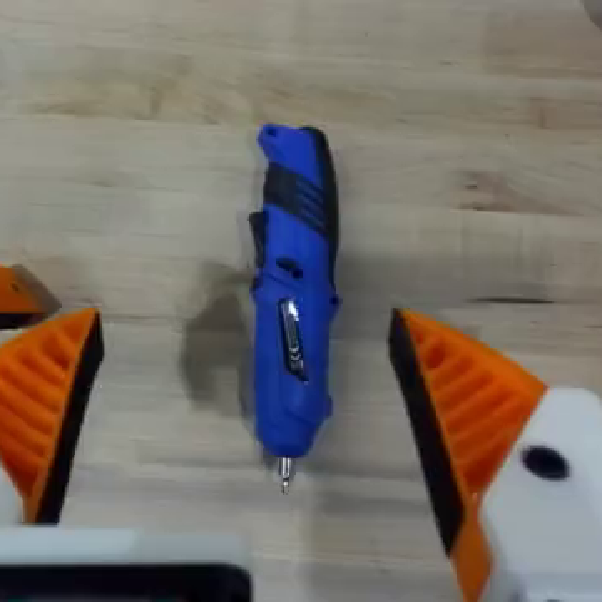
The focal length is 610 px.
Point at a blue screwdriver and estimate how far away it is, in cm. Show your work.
Position in the image: (296, 219)
Opposite edges: (294, 127), (294, 477)
Span in the image = 477 - 127 = 350 px
Physical span ~ 22.6 cm
Depth = focal length * physical span / span in the image = 610 * 22.6 / 350 = 39.4 cm
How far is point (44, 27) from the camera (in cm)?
41.4
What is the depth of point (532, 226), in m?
0.408
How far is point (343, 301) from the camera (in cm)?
40.8
